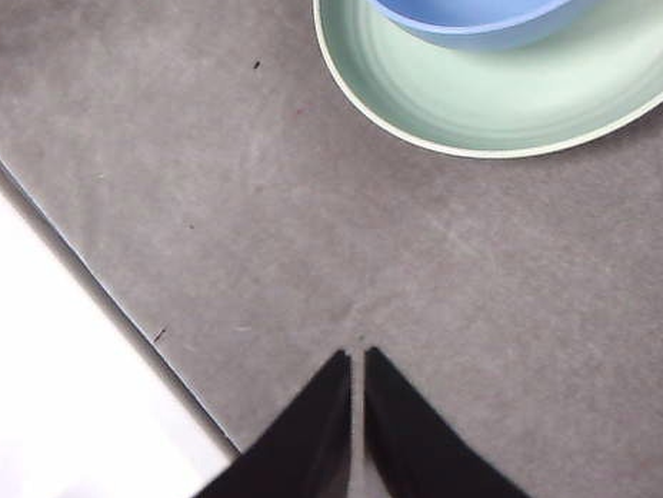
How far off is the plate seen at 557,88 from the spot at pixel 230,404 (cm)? 22
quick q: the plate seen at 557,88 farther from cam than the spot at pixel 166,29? No.
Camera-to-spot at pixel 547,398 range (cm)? 27
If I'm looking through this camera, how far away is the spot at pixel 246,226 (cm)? 35
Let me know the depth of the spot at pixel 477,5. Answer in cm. 31
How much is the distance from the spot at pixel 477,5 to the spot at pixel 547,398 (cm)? 19
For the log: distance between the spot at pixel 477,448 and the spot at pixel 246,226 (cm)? 16
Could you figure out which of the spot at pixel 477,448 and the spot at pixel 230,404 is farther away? spot at pixel 230,404
